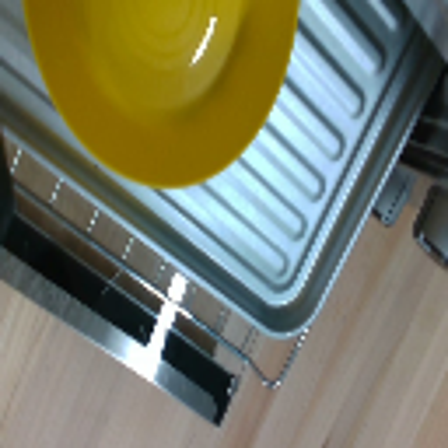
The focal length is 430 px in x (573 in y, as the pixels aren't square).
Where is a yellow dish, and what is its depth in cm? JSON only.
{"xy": [162, 78], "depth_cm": 22.9}
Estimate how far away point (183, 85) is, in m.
0.230
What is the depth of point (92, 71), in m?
0.215
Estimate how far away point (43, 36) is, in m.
0.187
